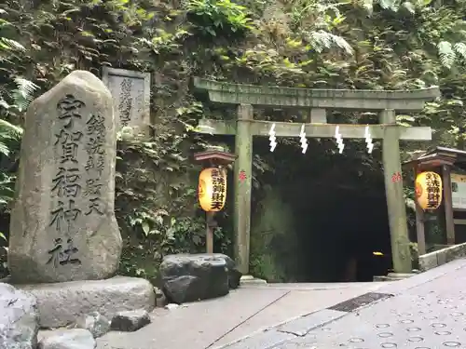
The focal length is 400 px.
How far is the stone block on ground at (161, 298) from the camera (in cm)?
642.4
